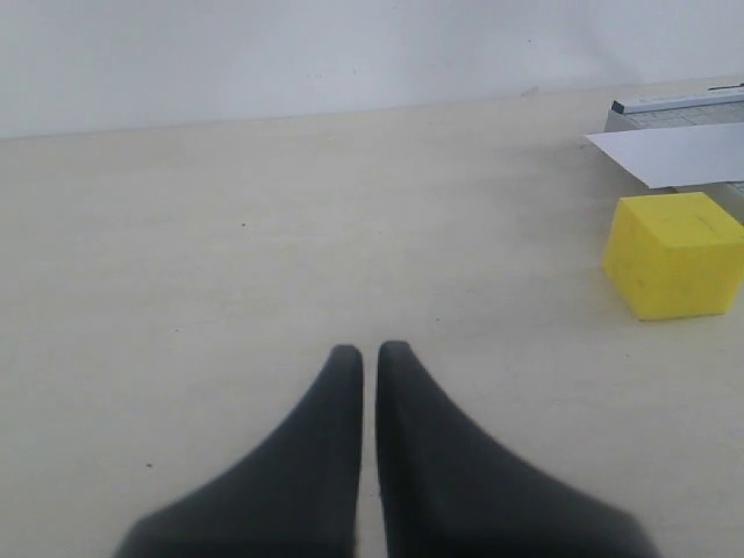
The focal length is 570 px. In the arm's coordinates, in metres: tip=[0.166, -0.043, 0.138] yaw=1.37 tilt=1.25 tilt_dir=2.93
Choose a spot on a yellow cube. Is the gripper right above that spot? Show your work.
Yellow cube: at (675, 247)
Spot straight below the gripper: below the image
Error right in the image ≈ 0.182 m
Error up in the image ≈ 0.194 m
Image right, in the arm's axes = (cos(yaw), sin(yaw)) = (cos(1.37), sin(1.37)) = (0.199, 0.980)
Image up, in the arm's axes = (-sin(yaw), cos(yaw)) = (-0.980, 0.199)
Move = error right * image right + error up * image up = 0.182 * (0.199, 0.980) + 0.194 * (-0.980, 0.199) = (-0.154, 0.217) m
Goal = tip + move = (0.166, -0.043) + (-0.154, 0.217) = (0.012, 0.174) m
Length of the move = sqrt((-0.154)^2 + 0.217^2) = 0.266 m
Lined up (within 0.02 m)? 0.266 >= 0.02, so no
